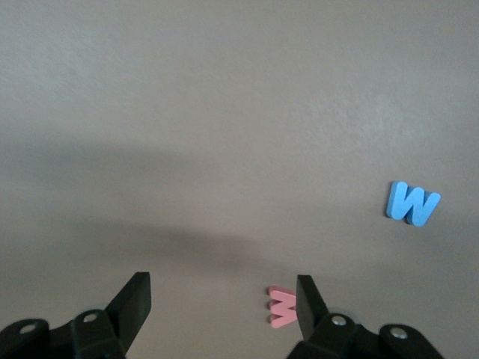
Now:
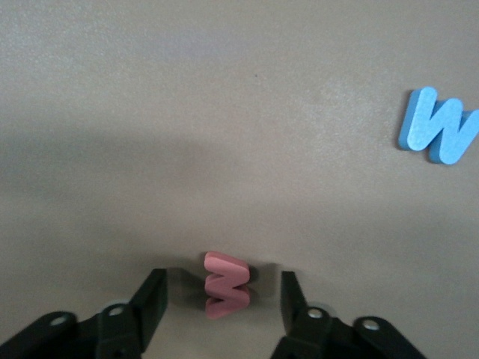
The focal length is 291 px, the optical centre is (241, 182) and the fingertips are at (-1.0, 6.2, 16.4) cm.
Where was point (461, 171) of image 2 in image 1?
[426, 230]
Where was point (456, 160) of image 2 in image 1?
[422, 224]
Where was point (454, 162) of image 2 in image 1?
[422, 225]
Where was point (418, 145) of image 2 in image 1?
[398, 216]
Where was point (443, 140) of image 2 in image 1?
[414, 212]
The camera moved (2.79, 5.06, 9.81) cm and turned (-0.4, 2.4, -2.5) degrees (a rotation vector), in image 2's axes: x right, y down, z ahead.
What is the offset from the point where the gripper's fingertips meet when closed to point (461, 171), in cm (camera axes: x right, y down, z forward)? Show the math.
Same point in image 1: (426, 230)
Lens distortion: small
Without the rotation = (426, 230) rotated by (0.4, -2.4, 2.5) degrees = (407, 234)
Parallax in y = 234 - 171 = 63 px
Pixels from centre = 234 - 182 = 52 px
Depth = (focal length * move down - pixels from centre * move ahead) / parallax = (291 * 5.06 - 52 * 9.81) / 63 = (1472.46 - 510.12) / 63 = 962.34 / 63 = 15.3 cm
Right of the camera = (x - centre x) * depth / focal length = (461 - 241) * 15.3 / 291 = 11.6 cm
Down from the camera = (y - centre y) * depth / focal length = (171 - 182) * 15.3 / 291 = -0.6 cm
Offset = (right, down, depth) - fingertips = (11.6, -0.6, 15.3) - (-1.0, 6.2, 16.4) = (12.6, -6.8, -1.1) cm
Between the fingers? no
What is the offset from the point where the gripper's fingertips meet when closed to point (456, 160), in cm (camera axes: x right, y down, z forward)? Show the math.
Same point in image 1: (422, 224)
Lens distortion: small
Without the rotation = (422, 224) rotated by (0.4, -2.4, 2.5) degrees = (403, 228)
Parallax in y = 228 - 160 = 68 px
Pixels from centre = 228 - 182 = 46 px
Depth = (focal length * move down - pixels from centre * move ahead) / parallax = (291 * 5.06 - 46 * 9.81) / 68 = (1472.46 - 451.26) / 68 = 1021.2 / 68 = 15.0 cm
Right of the camera = (x - centre x) * depth / focal length = (456 - 241) * 15.0 / 291 = 11.1 cm
Down from the camera = (y - centre y) * depth / focal length = (160 - 182) * 15.0 / 291 = -1.1 cm
Offset = (right, down, depth) - fingertips = (11.1, -1.1, 15.0) - (-1.0, 6.2, 16.4) = (12.1, -7.3, -1.4) cm
Between the fingers? no
